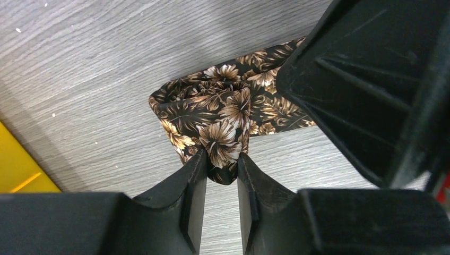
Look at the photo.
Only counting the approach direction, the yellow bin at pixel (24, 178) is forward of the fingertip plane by 2.3 cm.
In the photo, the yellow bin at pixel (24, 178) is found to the left of the gripper.
